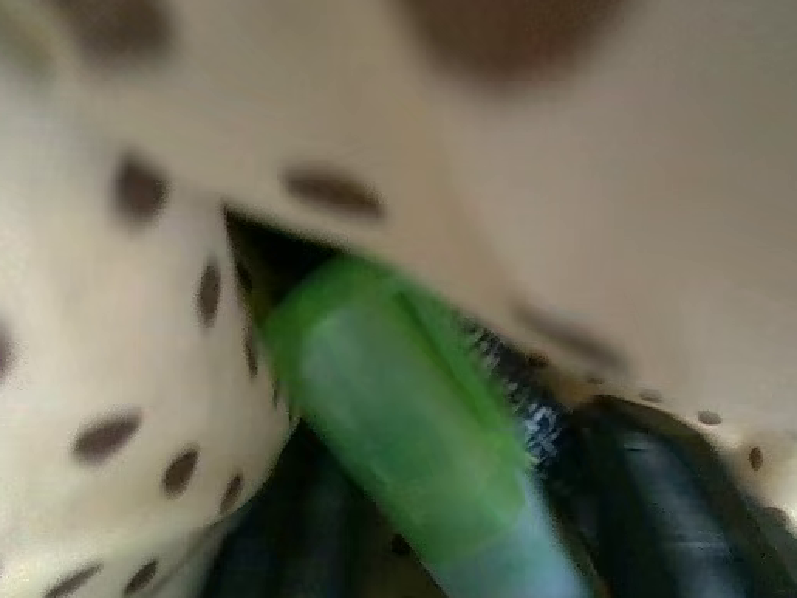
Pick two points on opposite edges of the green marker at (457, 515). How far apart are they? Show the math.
True size ≈ 1.9 cm
Edge pixels: (413, 550), (533, 457)
Size in pixels = √((533 - 413)² + (550 - 457)²) = 152 px
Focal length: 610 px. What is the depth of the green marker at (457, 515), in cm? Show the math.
Depth = focal length · true size / size in pixels = 610 · 1.9 / 152 = 7.6 cm
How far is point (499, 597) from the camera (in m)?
0.08
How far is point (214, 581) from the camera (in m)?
0.06
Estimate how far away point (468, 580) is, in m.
0.08
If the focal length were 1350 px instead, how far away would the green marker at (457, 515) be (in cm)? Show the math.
Depth = focal length · true size / size in pixels = 1350 · 1.9 / 152 = 16.9 cm
